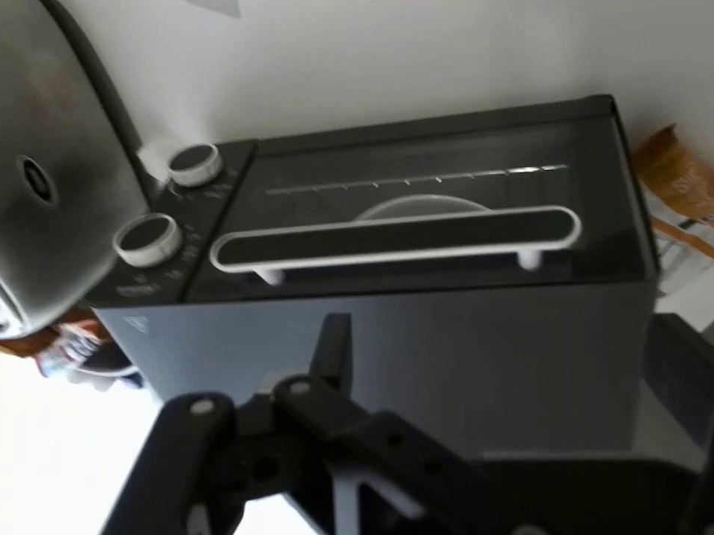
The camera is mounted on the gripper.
[request] For my depth test, please say which of the point at (609, 258) and the point at (710, 437) is the farther object.
1. the point at (710, 437)
2. the point at (609, 258)
[reply] 2
[request] how far is it the packet located at (691, 189) to the point at (515, 464)
1. 59.2cm
2. 40.2cm
[reply] 2
[request] camera to the packet located at (691, 189) distance pls
1. 20.4cm
2. 10.2cm
3. 40.7cm
[reply] 3
[request] distance from the point at (568, 113) to the point at (602, 93)?
1. 2.4cm
2. 3.4cm
[reply] 2
[request] Compute the depth of the point at (651, 497) in camera coordinates.
1. 30.3cm
2. 15.8cm
3. 4.3cm
4. 8.3cm
[reply] 4
